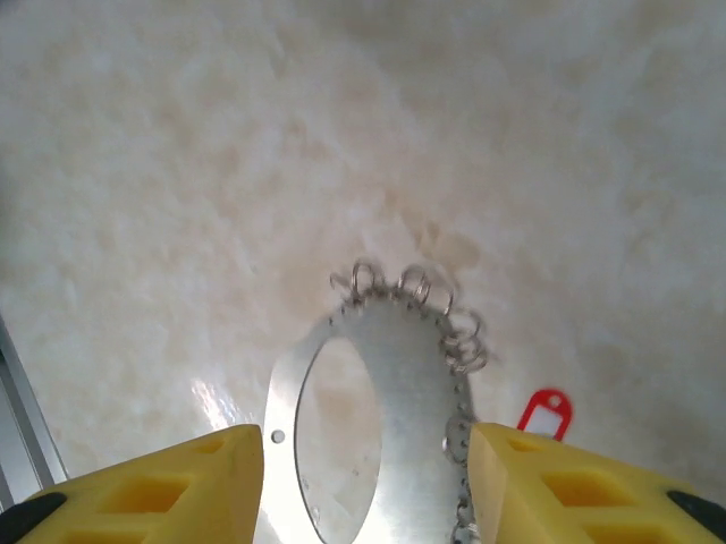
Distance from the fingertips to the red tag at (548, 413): 17.6 cm.
